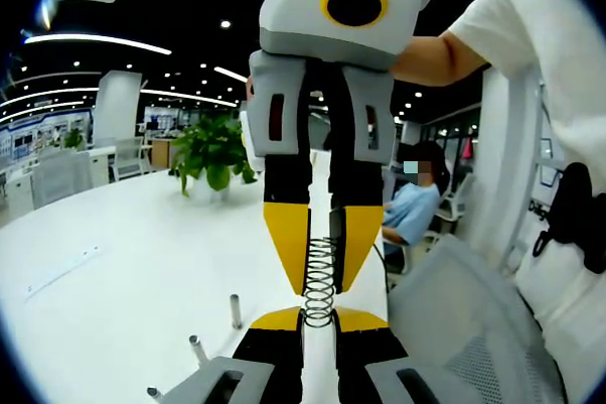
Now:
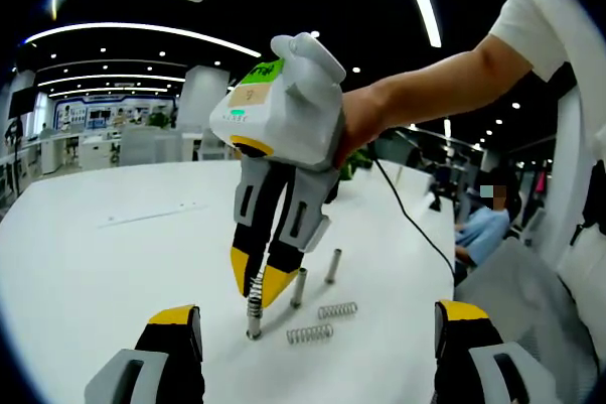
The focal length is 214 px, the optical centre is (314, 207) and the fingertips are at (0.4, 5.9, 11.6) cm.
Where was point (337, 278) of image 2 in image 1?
[244, 321]
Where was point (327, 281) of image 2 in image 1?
[236, 327]
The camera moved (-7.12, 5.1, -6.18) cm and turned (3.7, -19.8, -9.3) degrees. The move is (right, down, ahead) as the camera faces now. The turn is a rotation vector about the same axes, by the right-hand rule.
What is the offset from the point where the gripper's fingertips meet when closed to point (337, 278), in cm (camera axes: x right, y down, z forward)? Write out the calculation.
Same point in image 1: (244, 321)
Lens distortion: too large to triangulate
Depth by eye: about 34.2 cm
Right of the camera: about 3.9 cm
Down from the camera: about 11.8 cm
Offset = (right, down, depth) - fingertips = (3.9, 11.8, 34.2) - (0.4, 5.9, 11.6) = (3.5, 5.9, 22.6) cm
If I closed now, would that point be between the fingertips? no
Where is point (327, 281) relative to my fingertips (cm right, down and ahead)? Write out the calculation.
Same point in image 1: (236, 327)
Lens distortion: too large to triangulate
Depth by eye: about 32.9 cm
Right of the camera: about 2.2 cm
Down from the camera: about 11.8 cm
Offset = (right, down, depth) - fingertips = (2.2, 11.8, 32.9) - (0.4, 5.9, 11.6) = (1.8, 5.9, 21.3) cm
If I closed now, would that point be between the fingertips? no
